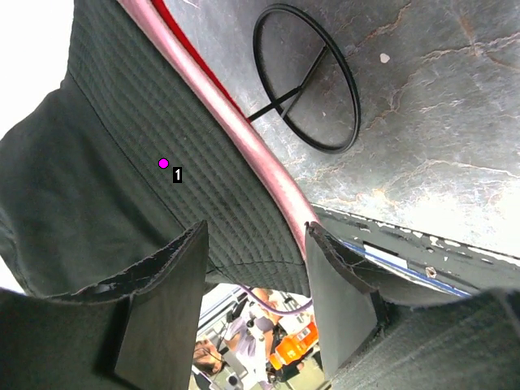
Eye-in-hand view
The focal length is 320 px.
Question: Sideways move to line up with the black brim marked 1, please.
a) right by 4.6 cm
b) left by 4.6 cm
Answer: b)

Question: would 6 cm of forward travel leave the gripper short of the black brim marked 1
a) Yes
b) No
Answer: b)

